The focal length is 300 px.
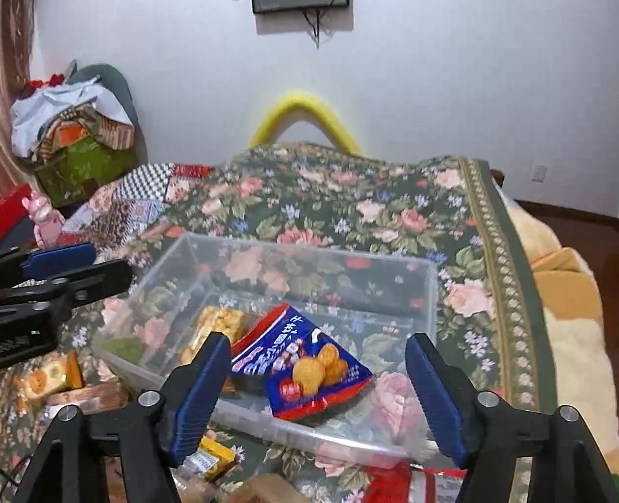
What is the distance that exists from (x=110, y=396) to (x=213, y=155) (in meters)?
1.43

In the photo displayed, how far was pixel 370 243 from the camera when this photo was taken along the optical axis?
1.190ft

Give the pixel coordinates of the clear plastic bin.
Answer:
[428,292]

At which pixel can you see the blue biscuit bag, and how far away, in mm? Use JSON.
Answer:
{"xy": [310, 370], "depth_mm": 195}

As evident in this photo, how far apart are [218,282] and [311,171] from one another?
330 millimetres

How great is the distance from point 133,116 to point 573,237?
7.998 feet

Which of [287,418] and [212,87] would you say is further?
[212,87]

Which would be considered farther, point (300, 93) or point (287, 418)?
point (300, 93)

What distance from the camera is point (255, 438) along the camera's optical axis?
0.20m

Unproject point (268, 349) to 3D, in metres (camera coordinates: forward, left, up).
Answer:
(0.223, 0.032, -0.075)

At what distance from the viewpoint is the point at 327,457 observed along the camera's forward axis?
0.18 metres

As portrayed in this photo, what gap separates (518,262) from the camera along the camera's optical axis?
1.011 ft

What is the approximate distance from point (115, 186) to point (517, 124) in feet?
5.67

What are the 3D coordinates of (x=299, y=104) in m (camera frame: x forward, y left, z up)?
(1.239, 0.045, 0.652)

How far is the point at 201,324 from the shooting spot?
0.837ft

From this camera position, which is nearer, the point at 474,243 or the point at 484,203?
the point at 474,243

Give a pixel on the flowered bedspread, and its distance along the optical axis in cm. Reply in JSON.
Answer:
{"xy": [374, 194], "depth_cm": 49.5}

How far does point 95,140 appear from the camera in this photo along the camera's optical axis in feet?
3.72

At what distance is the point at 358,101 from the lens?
121.1cm

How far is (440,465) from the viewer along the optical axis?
0.16 m
